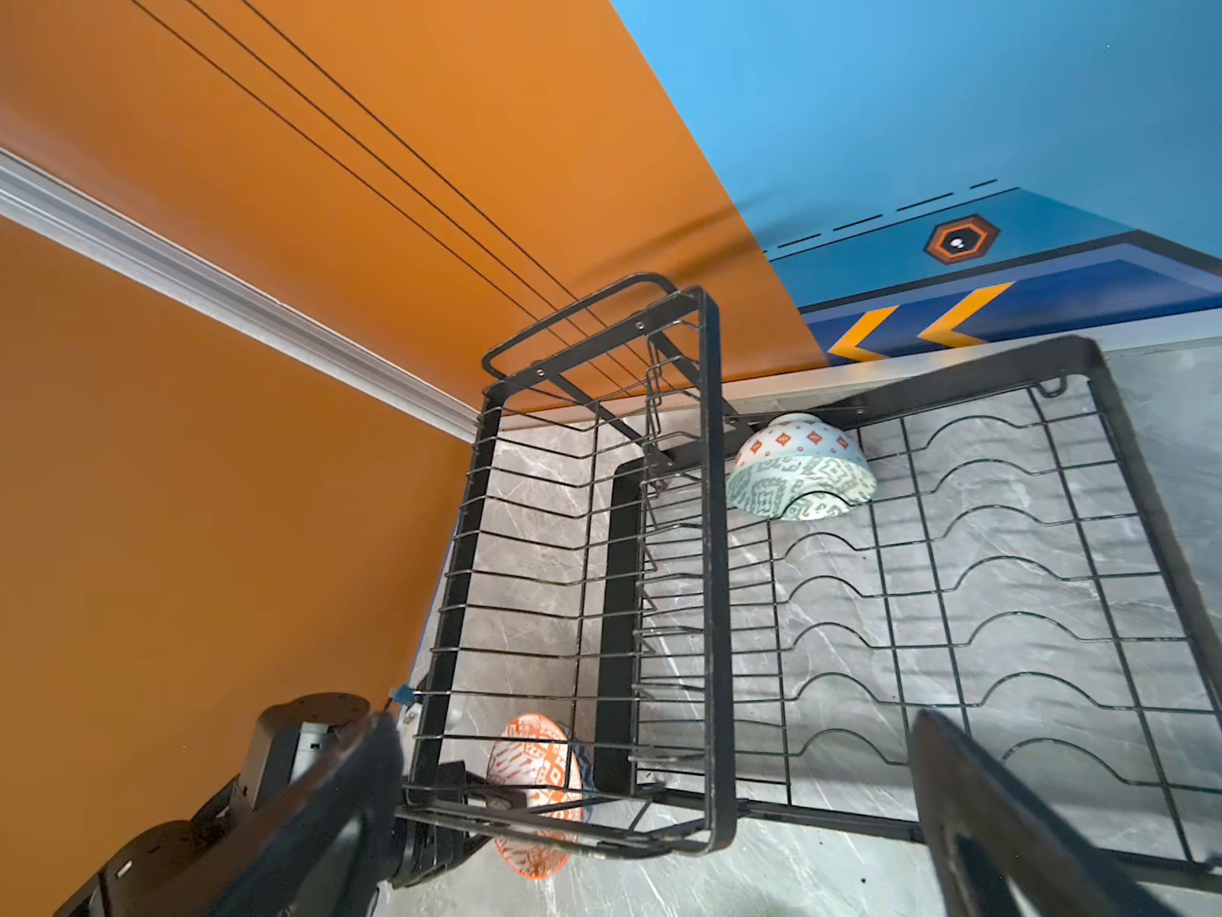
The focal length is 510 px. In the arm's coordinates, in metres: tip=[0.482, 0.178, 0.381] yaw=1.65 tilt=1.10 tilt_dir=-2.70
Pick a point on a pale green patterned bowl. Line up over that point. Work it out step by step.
Pale green patterned bowl: at (802, 475)
Spot straight below the gripper: (950, 748)
Error right in the image ≈ -0.043 m
Error up in the image ≈ 0.170 m
Image right, in the arm's axes = (cos(yaw), sin(yaw)) = (cos(1.65), sin(1.65)) = (-0.079, 0.997)
Image up, in the arm's axes = (-sin(yaw), cos(yaw)) = (-0.997, -0.079)
Move = error right * image right + error up * image up = -0.043 * (-0.079, 0.997) + 0.170 * (-0.997, -0.079) = (-0.166, -0.056) m
Target = tip + move = (0.482, 0.178) + (-0.166, -0.056) = (0.316, 0.122) m
Distance to move = sqrt((-0.166)^2 + (-0.056)^2) = 0.175 m
Lined up to begin with (within 0.02 m)? 0.175 >= 0.02, so no
